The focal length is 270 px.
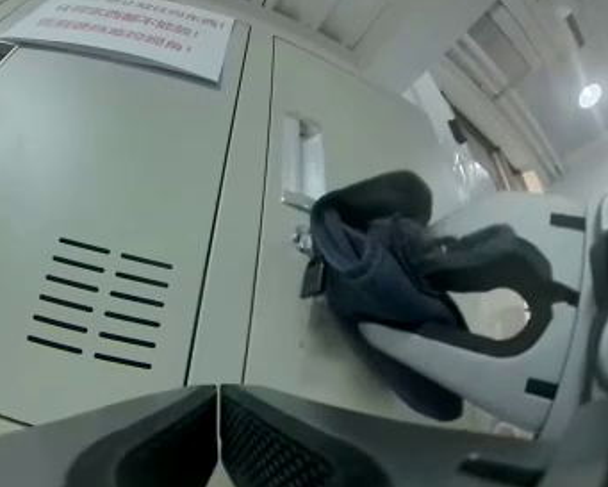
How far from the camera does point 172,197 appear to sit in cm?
14.8

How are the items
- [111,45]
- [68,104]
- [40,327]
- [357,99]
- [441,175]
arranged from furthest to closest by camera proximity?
[441,175], [357,99], [111,45], [68,104], [40,327]

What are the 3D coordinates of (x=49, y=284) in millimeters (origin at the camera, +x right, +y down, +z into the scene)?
(-123, 21, 92)

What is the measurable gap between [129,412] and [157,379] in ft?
0.159

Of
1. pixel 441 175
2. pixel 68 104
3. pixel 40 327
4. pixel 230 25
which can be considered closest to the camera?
pixel 40 327

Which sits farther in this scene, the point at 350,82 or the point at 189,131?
the point at 350,82

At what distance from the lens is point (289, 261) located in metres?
0.180

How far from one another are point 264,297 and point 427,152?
32.4cm

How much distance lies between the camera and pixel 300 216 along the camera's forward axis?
0.199 m

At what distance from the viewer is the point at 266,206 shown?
18.5cm

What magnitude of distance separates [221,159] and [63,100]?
125 mm

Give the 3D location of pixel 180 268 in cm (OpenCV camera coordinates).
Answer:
(-6.6, 1.4, 13.6)

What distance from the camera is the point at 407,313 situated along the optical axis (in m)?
0.124

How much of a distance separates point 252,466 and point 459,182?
0.625 m

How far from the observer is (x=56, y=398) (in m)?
0.078

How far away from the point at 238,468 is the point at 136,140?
0.191 metres

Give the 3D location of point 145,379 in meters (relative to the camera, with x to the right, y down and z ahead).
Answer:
(-0.073, 0.068, 0.107)

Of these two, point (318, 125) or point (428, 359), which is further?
point (318, 125)

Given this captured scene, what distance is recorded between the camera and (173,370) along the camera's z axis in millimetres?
116

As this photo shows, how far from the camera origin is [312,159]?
0.231 m

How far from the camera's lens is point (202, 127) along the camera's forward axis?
179 mm

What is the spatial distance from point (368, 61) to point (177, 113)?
4.136ft

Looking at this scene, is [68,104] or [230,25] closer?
[68,104]
